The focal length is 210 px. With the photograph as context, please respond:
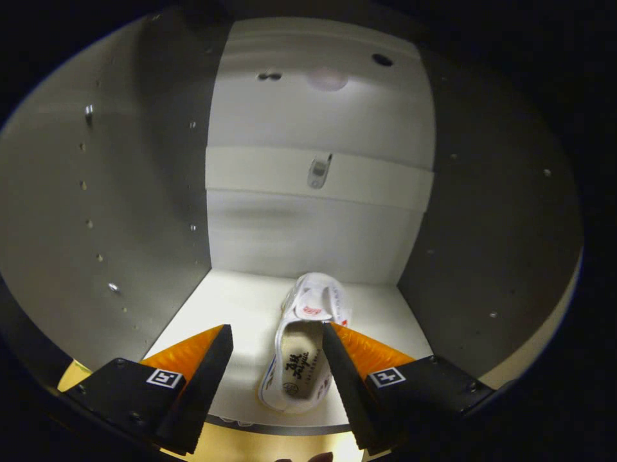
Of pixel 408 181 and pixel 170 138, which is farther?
pixel 408 181

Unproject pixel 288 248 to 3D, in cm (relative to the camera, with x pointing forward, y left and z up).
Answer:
(32.1, 3.1, -3.0)

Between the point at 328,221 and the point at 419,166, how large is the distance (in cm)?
17.2

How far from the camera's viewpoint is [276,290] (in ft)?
0.99

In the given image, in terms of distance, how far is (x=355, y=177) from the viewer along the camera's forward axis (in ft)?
0.91

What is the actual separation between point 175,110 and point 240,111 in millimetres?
101

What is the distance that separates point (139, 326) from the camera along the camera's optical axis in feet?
0.43

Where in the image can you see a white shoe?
(301, 359)

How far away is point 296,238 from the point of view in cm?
31.4

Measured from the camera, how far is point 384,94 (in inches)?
8.97

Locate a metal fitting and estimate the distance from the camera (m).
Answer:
[319,172], 0.275 m

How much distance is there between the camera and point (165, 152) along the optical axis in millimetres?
165

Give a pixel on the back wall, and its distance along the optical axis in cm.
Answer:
[308, 231], 31.0 cm

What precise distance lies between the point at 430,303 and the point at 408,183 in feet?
0.64

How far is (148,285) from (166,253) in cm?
5.0

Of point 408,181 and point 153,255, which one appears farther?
point 408,181

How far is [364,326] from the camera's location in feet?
0.79

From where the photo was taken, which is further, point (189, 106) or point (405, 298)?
point (405, 298)

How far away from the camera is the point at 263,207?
294 mm

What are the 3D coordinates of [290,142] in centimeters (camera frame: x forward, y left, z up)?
(26.0, 2.0, 13.8)
